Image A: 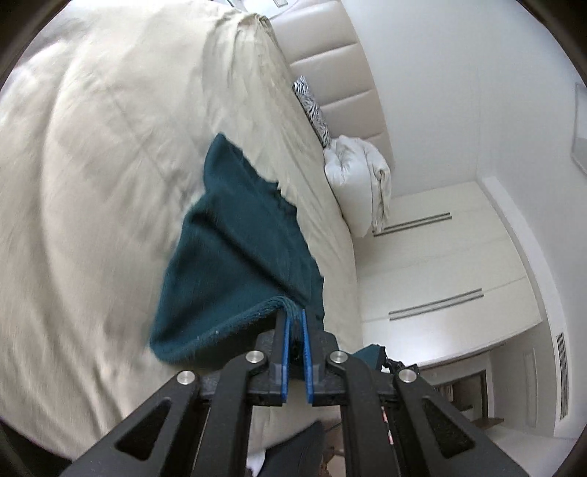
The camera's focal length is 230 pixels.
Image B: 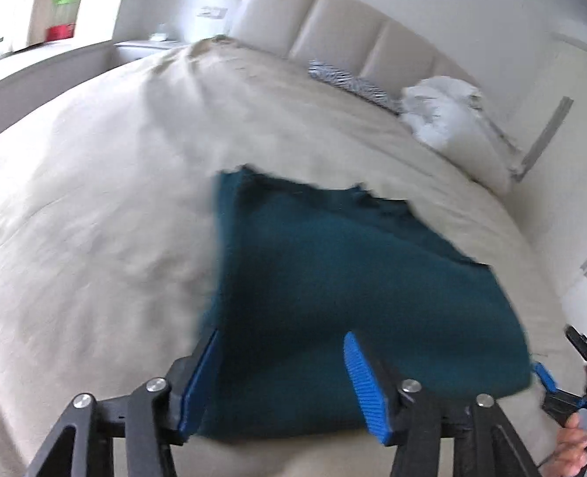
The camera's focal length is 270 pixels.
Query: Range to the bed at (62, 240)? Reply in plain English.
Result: Estimated at 15 cm.
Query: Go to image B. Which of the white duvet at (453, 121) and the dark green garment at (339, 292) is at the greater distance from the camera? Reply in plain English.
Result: That would be the white duvet.
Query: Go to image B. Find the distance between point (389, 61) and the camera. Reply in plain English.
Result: About 140 cm from the camera.
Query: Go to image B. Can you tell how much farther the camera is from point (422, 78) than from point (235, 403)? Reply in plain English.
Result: 131 cm behind.
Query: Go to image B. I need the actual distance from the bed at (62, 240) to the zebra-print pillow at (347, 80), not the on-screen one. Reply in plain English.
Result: Around 151 cm.
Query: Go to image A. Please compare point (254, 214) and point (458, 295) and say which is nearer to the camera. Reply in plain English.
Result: It looks like point (254, 214) is nearer.
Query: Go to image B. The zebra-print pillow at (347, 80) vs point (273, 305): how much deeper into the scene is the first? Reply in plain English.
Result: Something like 111 cm.
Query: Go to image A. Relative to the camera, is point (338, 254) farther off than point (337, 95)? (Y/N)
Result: N
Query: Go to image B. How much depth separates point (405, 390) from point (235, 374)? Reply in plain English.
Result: Depth difference is 7 cm.
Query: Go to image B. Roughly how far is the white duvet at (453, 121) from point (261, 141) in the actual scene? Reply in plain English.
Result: It's about 102 cm.
